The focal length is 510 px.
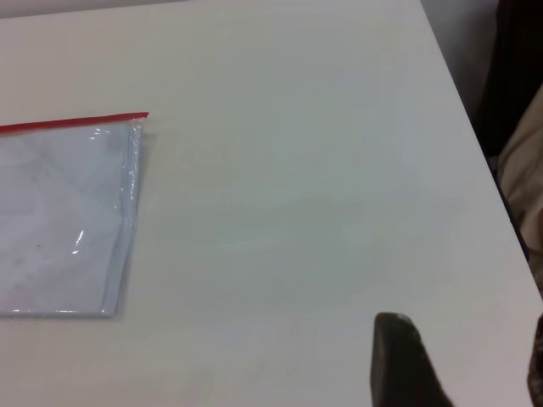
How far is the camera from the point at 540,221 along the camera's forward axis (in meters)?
0.867

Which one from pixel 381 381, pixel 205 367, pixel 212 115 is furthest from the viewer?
pixel 212 115

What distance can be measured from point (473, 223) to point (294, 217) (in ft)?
0.591

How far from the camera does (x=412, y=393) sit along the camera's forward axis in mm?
87

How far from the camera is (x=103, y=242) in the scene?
0.535 metres

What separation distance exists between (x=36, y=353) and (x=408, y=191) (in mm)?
399

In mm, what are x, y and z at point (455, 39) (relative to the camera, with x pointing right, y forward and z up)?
(366, 1013, 328)

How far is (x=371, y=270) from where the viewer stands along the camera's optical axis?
1.658 feet

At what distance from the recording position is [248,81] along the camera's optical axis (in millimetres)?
644

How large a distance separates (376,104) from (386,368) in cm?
55.3

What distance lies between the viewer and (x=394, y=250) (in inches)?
20.30

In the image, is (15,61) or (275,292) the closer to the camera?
(275,292)

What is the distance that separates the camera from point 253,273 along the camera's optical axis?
51.1cm

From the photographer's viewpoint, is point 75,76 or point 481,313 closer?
point 481,313

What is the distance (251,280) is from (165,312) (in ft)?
0.289

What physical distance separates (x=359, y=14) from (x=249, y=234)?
363 mm

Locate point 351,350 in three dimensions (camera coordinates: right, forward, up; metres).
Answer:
(0.077, 0.469, -0.129)

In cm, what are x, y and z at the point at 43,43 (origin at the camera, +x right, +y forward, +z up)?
(-29.6, 69.0, 21.8)

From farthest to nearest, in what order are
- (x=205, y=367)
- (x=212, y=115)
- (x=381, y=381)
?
(x=212, y=115) → (x=205, y=367) → (x=381, y=381)

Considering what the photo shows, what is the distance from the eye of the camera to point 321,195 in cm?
55.2

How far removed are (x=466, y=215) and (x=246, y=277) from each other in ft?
0.766

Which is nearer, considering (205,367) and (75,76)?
(205,367)

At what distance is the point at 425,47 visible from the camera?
663 mm
